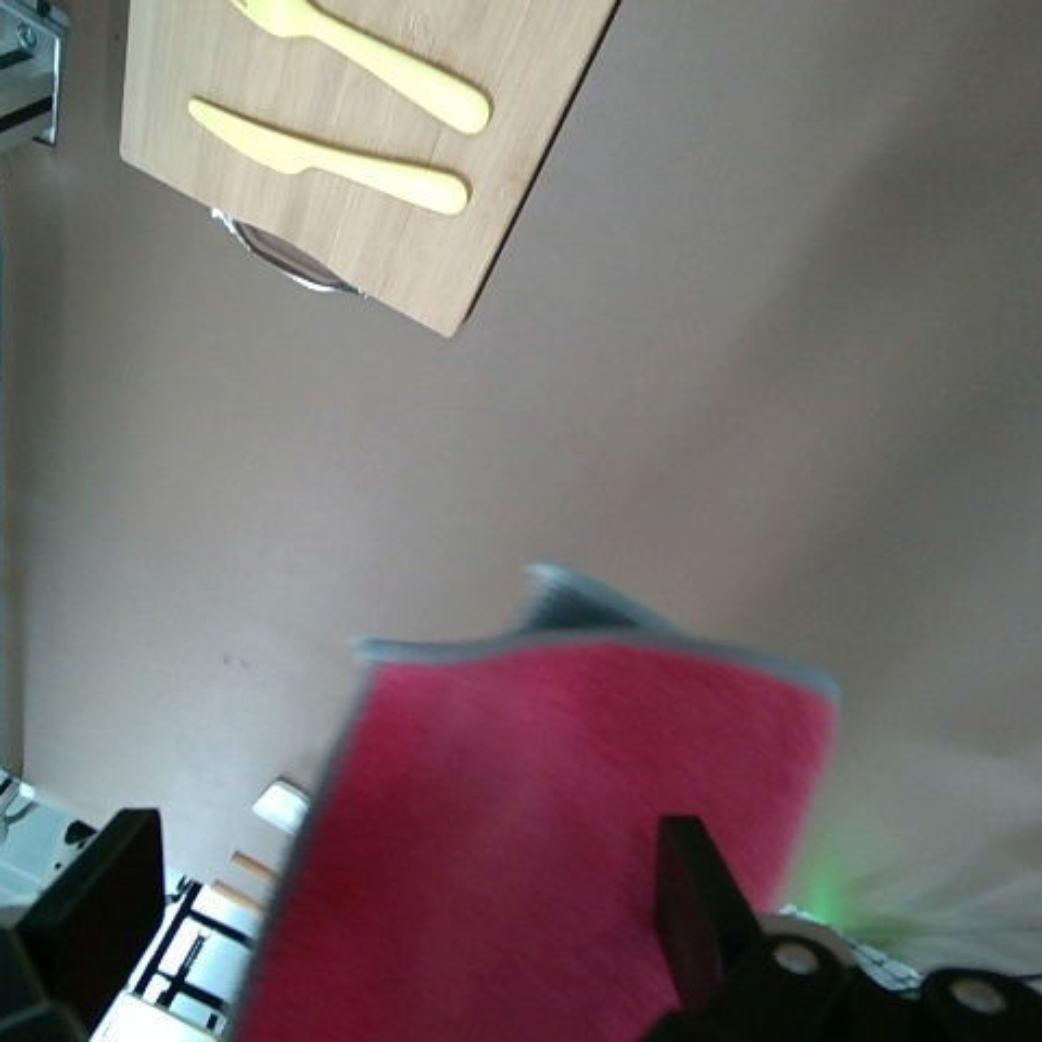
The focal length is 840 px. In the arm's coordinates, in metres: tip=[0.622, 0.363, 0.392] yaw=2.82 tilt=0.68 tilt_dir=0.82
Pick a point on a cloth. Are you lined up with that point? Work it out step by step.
Cloth: pixel (554, 847)
Going straight down, the gripper lands at: (416, 830)
Gap right in the picture ≈ 0.026 m
Gap up in the picture ≈ 0.000 m
Picture right, in the arm's axes = (cos(yaw), sin(yaw)) = (cos(2.82), sin(2.82)) = (-0.949, 0.316)
Picture up, in the arm's axes = (-sin(yaw), cos(yaw)) = (-0.316, -0.949)
Move = gap right × picture right + gap up × picture up = 0.026 × (-0.949, 0.316) + 0.000 × (-0.316, -0.949) = (-0.025, 0.008) m
New position = tip + move = (0.622, 0.363) + (-0.025, 0.008) = (0.597, 0.371) m
Distance to move = √((-0.025)² + 0.008²) = 0.026 m
Lined up (within 0.02 m)? 0.026 ≥ 0.02, so no
